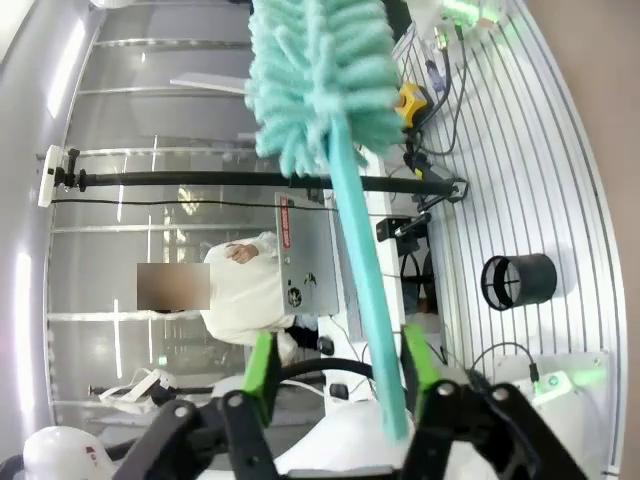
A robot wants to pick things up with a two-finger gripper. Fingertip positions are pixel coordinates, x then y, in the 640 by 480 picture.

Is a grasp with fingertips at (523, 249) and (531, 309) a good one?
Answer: Yes

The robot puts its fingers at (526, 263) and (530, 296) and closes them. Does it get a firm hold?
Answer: No

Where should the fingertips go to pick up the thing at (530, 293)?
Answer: [[525, 250], [530, 309]]

